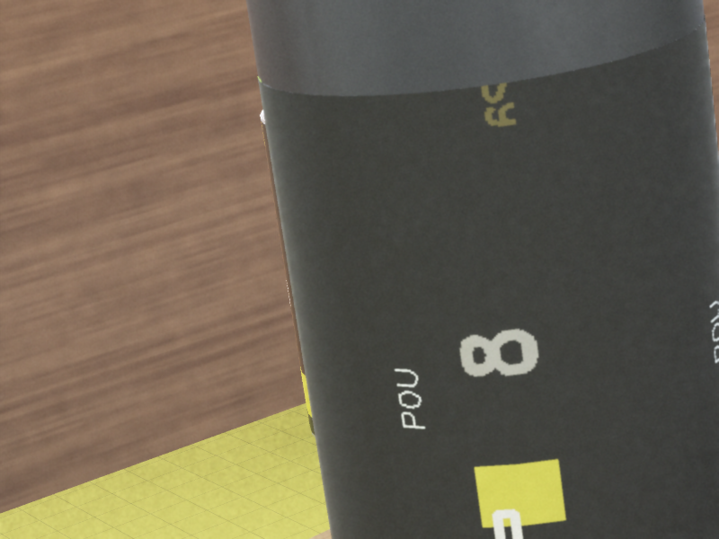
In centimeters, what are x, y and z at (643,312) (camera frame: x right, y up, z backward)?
(5.2, -0.8, -37.8)

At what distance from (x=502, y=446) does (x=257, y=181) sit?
64.2cm

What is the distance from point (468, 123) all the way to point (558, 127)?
1.6 centimetres

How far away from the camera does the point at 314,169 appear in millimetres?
381

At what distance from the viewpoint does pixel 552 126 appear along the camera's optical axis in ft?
1.19

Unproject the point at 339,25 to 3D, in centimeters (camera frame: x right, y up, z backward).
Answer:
(-0.4, 4.4, -36.5)

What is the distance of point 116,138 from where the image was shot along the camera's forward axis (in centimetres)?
96.4

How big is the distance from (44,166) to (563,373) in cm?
60.3

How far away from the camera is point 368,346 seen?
1.261 feet

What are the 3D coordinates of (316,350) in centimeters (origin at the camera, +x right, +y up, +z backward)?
(-0.8, -1.6, -40.0)

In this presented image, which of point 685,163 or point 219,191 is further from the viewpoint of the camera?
point 219,191

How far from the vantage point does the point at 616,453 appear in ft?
1.25

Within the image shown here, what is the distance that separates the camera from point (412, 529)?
0.39 meters

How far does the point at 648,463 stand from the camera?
0.38 meters

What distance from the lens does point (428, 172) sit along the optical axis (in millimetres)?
366

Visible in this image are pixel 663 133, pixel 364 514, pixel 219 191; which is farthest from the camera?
pixel 219 191

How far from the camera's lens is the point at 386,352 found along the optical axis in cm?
38.2

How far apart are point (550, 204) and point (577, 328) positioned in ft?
0.08

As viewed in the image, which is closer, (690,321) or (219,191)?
(690,321)

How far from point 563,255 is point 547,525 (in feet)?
0.17

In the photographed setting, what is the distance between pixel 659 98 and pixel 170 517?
0.28 metres

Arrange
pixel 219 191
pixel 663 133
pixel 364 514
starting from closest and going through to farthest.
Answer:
pixel 663 133 < pixel 364 514 < pixel 219 191
